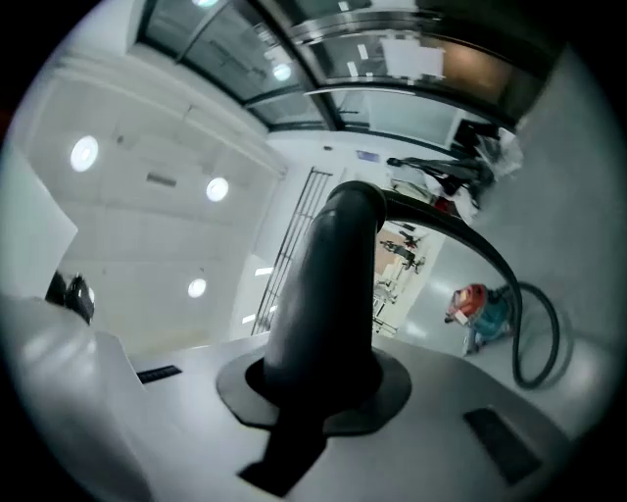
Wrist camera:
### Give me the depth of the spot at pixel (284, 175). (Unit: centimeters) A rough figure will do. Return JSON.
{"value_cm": 453}

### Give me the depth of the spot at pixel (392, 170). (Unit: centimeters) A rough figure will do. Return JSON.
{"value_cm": 209}

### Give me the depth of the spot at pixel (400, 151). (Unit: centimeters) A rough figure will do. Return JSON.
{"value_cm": 199}

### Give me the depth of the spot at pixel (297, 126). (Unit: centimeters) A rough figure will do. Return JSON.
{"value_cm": 280}

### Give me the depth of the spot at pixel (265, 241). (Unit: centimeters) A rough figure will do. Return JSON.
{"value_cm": 479}

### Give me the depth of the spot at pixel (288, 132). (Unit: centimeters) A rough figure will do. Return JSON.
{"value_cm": 291}

